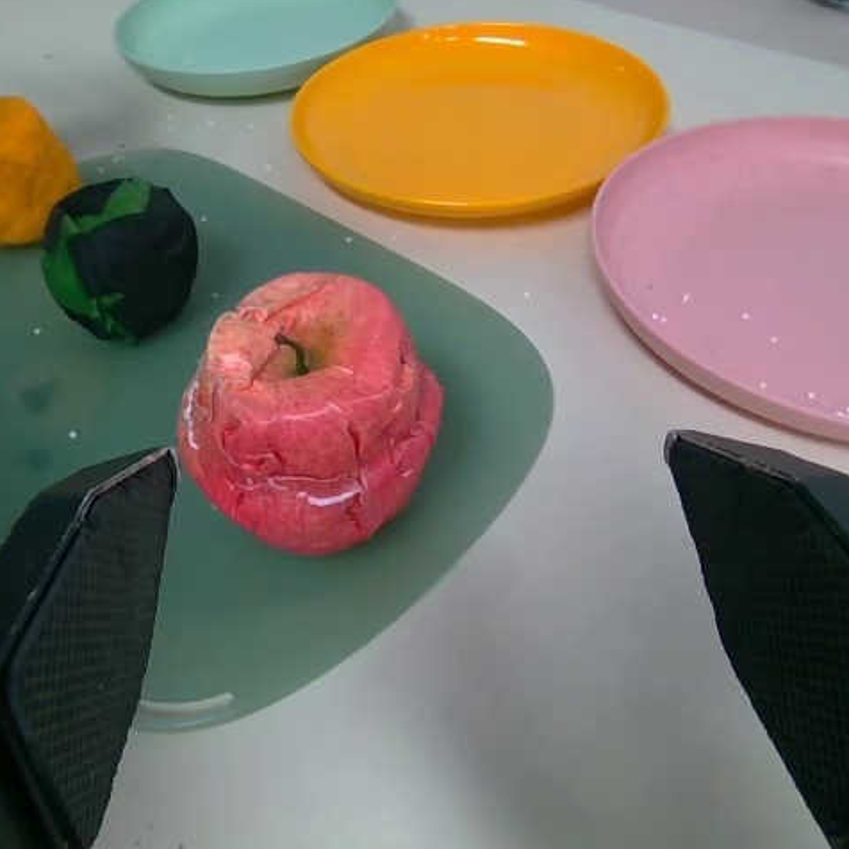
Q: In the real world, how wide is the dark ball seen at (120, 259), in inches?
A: about 2.2 in
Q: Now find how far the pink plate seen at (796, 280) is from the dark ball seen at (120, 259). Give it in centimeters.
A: about 26.5 cm
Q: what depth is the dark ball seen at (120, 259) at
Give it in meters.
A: about 0.256 m
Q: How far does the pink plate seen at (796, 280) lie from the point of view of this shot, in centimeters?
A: about 28.3 cm
